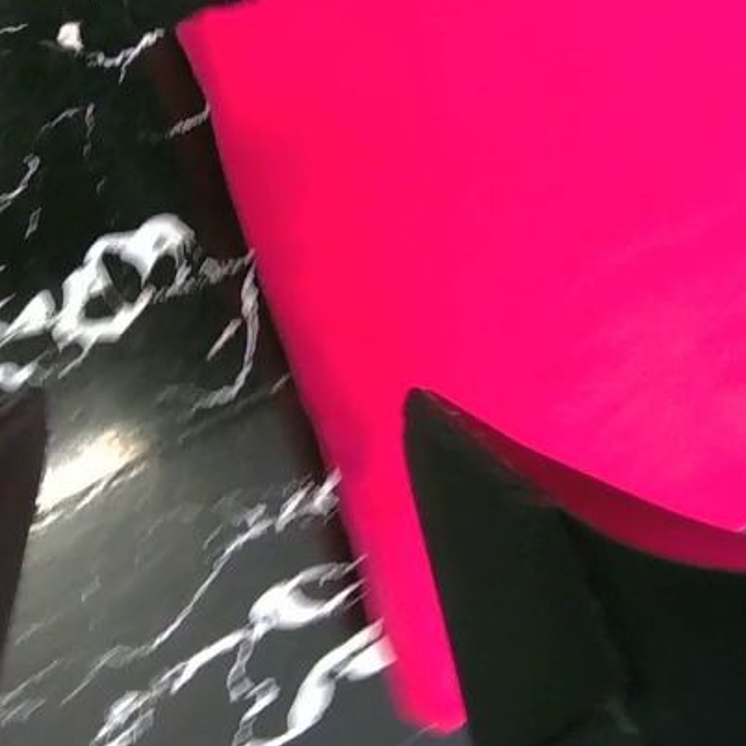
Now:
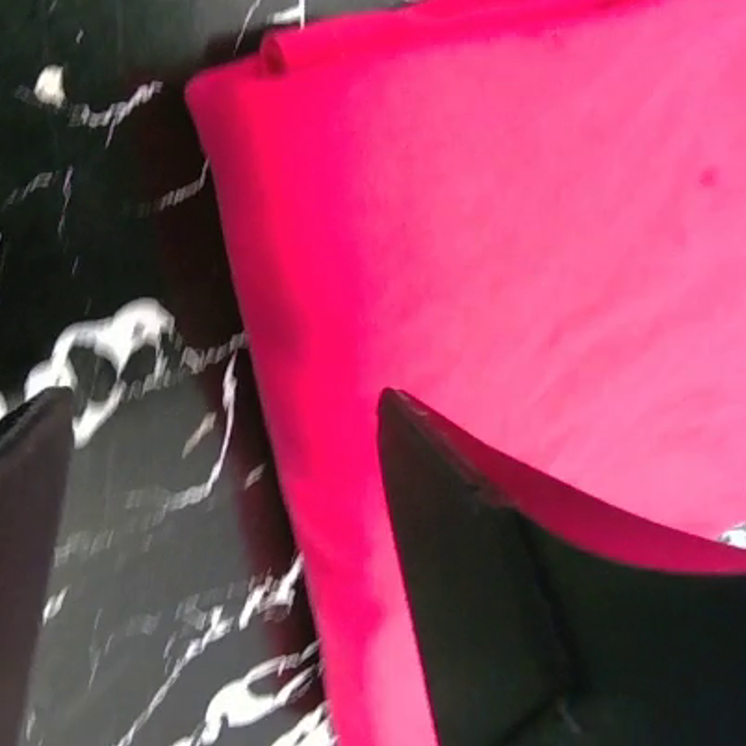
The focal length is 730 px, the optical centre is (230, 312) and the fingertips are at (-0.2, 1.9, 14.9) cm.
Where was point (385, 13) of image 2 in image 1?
out of view
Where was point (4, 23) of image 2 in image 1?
out of view
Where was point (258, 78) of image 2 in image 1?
[239, 16]
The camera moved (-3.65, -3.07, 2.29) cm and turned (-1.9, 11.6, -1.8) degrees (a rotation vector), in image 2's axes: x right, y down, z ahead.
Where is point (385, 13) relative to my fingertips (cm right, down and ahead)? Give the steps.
Match in image 1: out of view, so can't triangulate
Estimated depth ≈ 16.8 cm
Right of the camera = (x − centre x) × depth / focal length = (385 − 230) × 16.8 / 730 = 3.6 cm
Down from the camera = (y − centre y) × depth / focal length = (13 − 312) × 16.8 / 730 = -6.9 cm
From the fingertips = (right, down, depth) − fingertips = (3.6, -6.9, 16.8) − (-0.2, 1.9, 14.9) = (3.8, -8.8, 1.9) cm
Between the fingers? no
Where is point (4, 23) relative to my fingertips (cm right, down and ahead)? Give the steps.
Match in image 1: out of view, so can't triangulate
Estimated depth ≈ 13.3 cm
Right of the camera = (x − centre x) × depth / focal length = (4 − 230) × 13.3 / 730 = -4.1 cm
Down from the camera = (y − centre y) × depth / focal length = (23 − 312) × 13.3 / 730 = -5.3 cm
From the fingertips = (right, down, depth) − fingertips = (-4.1, -5.3, 13.3) − (-0.2, 1.9, 14.9) = (-3.9, -7.2, -1.6) cm
Between the fingers? no
